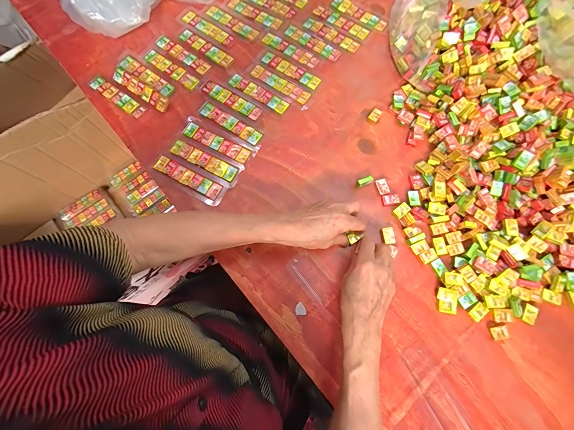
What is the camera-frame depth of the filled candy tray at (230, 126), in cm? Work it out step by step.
Edge pixels: (201, 106), (259, 140)
True size across the view ~ 11.7 cm
Size in the image = sqrt((259 - 201)**2 + (140 - 106)**2) = 67 px
Focal length ~ 270 px
Distance from the camera = focal length * true size / size in the image = 270 * 11.7 / 67 = 47.1 cm
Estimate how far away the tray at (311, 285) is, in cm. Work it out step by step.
Edge pixels: (287, 264), (339, 311)
True size across the view ~ 10.5 cm
Size in the image = sqrt((339 - 287)**2 + (311 - 264)**2) = 70 px
Distance from the camera = focal length * true size / size in the image = 270 * 10.5 / 70 = 40.5 cm
